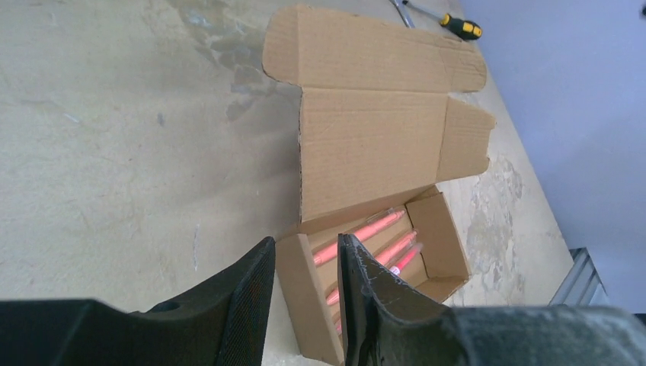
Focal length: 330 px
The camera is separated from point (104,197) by 8.2 inches.
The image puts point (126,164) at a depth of 8.8 inches.
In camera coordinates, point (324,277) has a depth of 11.2 inches.
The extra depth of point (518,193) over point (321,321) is 13.3 inches.
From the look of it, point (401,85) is 10.5 inches from the camera.
